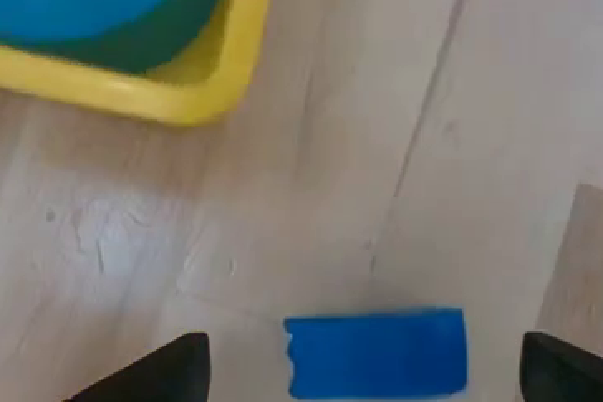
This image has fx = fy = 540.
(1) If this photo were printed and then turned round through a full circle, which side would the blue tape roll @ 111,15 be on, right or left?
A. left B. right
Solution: A.
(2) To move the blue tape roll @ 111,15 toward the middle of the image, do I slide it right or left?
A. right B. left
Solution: A.
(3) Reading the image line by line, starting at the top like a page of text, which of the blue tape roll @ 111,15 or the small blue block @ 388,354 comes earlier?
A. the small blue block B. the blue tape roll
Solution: B.
